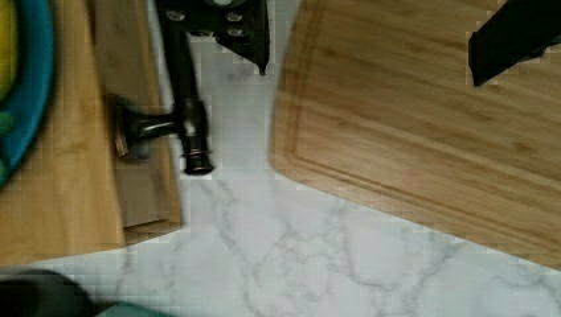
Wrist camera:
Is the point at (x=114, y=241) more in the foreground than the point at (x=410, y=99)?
Yes.
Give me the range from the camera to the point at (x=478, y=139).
0.372 meters.
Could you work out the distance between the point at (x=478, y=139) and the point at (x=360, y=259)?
0.154 meters.
